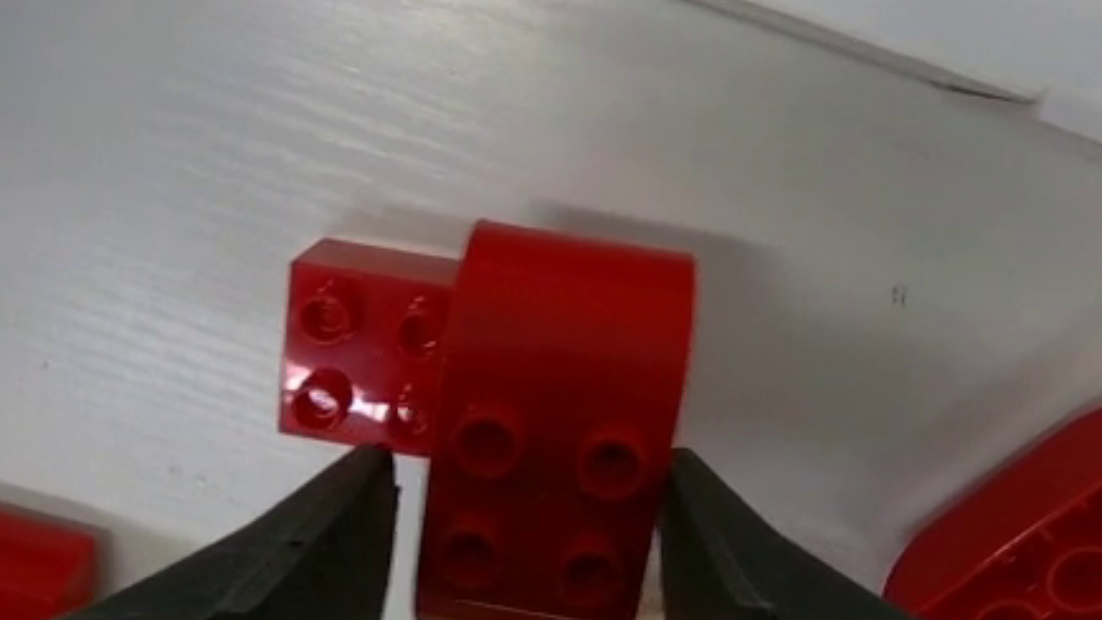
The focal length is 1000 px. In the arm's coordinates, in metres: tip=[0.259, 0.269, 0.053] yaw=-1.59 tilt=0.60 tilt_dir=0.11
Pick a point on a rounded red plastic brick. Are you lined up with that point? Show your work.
Rounded red plastic brick: pixel (553, 406)
Where the gripper would land, going straight down: (523, 469)
Error right in the picture ≈ 0.006 m
Error up in the picture ≈ 0.014 m
Picture right, in the arm's axes = (cos(yaw), sin(yaw)) = (cos(-1.59), sin(-1.59)) = (-0.019, -1.000)
Picture up, in the arm's axes = (-sin(yaw), cos(yaw)) = (1.000, -0.019)
Move = error right · picture right + error up · picture up = 0.006 · (-0.019, -1.000) + 0.014 · (1.000, -0.019) = (0.014, -0.006) m
Target = tip + move = (0.259, 0.269) + (0.014, -0.006) = (0.273, 0.263) m
Length of the move = √(0.014² + (-0.006)²) = 0.015 m
Lined up (within 0.02 m)? 0.015 < 0.02, so yes
